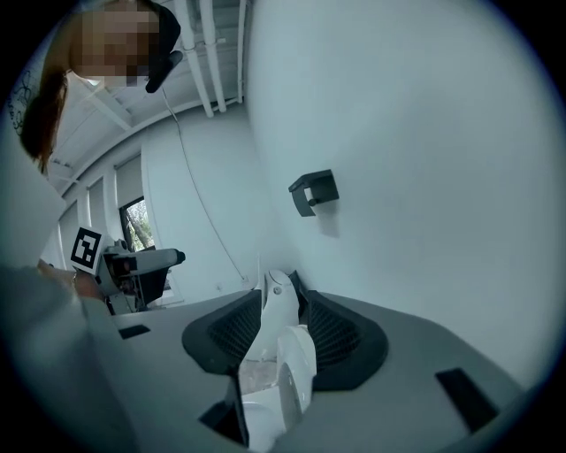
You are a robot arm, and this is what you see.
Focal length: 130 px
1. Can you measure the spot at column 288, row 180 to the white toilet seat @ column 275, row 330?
94.4 cm.
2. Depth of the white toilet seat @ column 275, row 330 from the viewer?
71.3 cm.
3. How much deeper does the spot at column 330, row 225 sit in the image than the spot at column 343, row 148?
18.9 cm.
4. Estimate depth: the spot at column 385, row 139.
19.5 cm.
